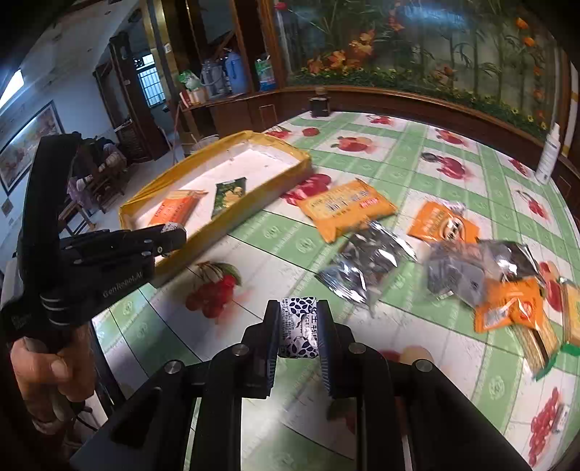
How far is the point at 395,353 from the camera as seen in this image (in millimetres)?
158

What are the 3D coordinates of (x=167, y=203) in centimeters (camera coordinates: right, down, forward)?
(-20.4, -7.3, 30.9)

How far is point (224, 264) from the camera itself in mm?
249

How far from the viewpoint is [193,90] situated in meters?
1.40

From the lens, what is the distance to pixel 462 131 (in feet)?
2.68

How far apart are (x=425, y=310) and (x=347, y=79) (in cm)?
134.3

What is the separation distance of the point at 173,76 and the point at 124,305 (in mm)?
2202

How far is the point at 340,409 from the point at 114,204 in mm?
3284

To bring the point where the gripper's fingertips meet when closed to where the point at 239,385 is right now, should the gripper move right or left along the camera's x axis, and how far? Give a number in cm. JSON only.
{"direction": "left", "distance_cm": 1.9}

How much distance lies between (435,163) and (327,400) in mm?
412

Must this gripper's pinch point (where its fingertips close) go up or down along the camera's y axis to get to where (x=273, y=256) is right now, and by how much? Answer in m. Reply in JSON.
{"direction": "up", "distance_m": 0.029}

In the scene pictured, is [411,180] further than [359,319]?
Yes

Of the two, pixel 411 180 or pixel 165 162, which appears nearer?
pixel 411 180

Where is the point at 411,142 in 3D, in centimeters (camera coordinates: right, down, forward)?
(25.1, -23.3, 39.9)

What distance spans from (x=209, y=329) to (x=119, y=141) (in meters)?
4.87

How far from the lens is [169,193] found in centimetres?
32.9

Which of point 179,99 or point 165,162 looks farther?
point 165,162

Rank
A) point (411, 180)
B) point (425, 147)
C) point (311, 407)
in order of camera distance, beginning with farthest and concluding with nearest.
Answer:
1. point (425, 147)
2. point (411, 180)
3. point (311, 407)

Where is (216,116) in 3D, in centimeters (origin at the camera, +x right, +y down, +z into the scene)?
(-61.4, -104.1, 143.4)

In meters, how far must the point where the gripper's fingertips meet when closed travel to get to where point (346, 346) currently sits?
0.06

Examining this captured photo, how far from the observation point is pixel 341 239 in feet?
0.81

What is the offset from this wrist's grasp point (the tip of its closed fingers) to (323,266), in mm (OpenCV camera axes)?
(27, -20, 98)

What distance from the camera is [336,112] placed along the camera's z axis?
0.59 metres

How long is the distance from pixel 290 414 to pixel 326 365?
4.45 inches

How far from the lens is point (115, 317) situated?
0.21m

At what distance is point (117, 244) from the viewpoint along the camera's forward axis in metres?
0.15

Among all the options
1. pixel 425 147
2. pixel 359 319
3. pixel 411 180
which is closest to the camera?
pixel 359 319
